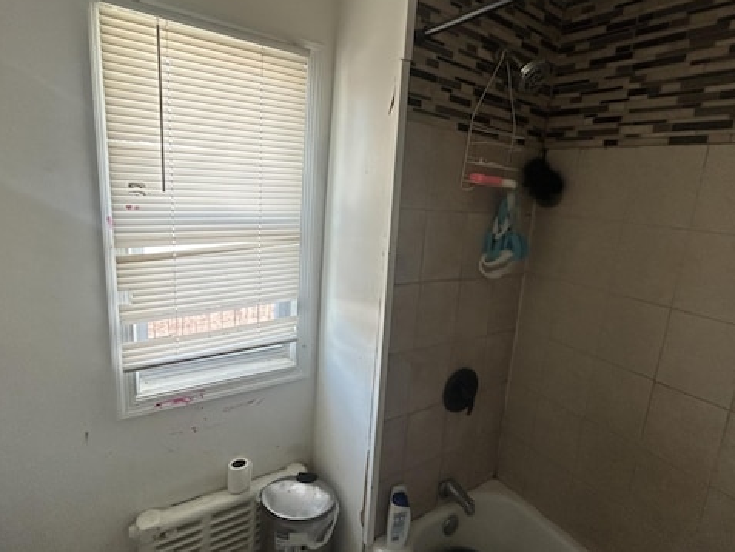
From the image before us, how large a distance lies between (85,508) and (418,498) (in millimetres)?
1070

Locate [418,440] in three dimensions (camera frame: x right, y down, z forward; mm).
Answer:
(193, 587, 1367)

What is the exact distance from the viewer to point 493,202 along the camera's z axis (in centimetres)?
132

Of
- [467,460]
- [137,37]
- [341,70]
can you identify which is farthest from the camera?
[467,460]

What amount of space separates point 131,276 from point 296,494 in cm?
92

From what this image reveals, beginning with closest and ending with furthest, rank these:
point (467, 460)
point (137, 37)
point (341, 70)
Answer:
point (137, 37)
point (341, 70)
point (467, 460)

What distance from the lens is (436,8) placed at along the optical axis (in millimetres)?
1076

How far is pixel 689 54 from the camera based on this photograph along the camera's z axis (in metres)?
1.01

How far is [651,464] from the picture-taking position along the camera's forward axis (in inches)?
44.9

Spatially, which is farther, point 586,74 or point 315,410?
point 315,410

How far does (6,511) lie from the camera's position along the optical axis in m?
1.16

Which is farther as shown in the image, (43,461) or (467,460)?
(467,460)

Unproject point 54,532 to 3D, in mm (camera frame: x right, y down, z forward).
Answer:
(-915, 760, 1235)

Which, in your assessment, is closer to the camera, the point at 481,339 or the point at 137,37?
the point at 137,37

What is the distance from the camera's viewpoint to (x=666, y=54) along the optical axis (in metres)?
1.06

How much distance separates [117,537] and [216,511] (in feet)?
0.96

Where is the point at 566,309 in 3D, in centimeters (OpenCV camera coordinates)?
(75, 12, 137)

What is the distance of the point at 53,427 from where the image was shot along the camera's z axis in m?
1.17

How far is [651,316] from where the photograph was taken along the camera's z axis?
1130mm

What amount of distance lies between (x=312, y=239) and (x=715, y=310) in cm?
129

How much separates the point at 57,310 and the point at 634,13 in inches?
75.7

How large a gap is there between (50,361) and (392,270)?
0.97 meters

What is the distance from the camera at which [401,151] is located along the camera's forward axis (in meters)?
1.09
